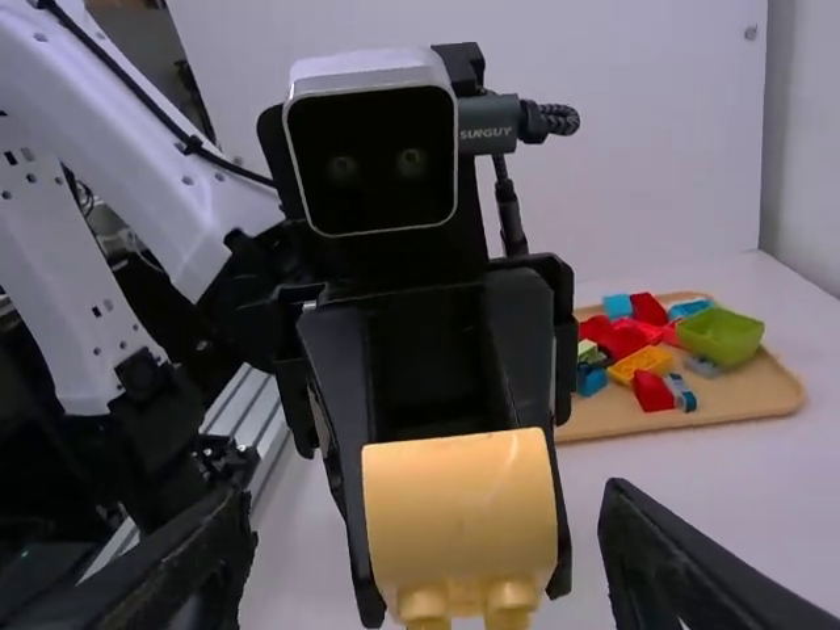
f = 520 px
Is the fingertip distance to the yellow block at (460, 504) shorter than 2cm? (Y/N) Y
